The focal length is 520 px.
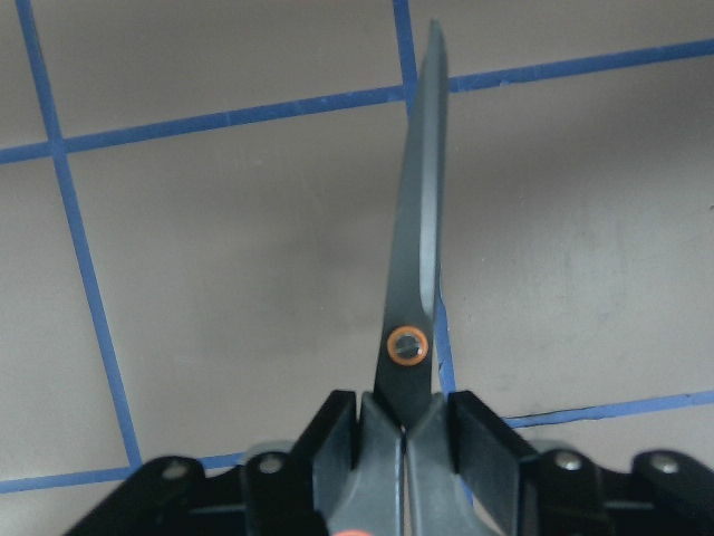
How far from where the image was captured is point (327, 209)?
352 mm

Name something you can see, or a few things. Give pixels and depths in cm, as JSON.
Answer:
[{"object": "dark blades", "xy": [415, 279], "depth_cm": 13.7}]

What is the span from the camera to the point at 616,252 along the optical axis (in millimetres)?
353

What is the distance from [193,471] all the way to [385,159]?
0.895 feet

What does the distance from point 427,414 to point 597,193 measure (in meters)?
0.269

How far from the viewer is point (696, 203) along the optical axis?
34.7cm

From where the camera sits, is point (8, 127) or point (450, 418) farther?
point (8, 127)

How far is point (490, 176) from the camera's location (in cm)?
34.7

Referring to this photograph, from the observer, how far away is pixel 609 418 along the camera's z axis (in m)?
0.370

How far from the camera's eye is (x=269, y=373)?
14.55 inches

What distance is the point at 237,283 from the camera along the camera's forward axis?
36.1cm

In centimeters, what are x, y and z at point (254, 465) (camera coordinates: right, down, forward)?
(-2.2, 4.0, 10.5)

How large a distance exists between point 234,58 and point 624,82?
25.6 cm

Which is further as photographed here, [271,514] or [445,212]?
[445,212]

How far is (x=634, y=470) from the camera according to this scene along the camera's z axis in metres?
0.105

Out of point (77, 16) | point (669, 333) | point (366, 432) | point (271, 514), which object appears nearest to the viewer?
point (271, 514)

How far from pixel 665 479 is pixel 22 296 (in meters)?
0.402

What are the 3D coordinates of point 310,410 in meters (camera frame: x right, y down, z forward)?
(-0.037, 0.103, 0.373)
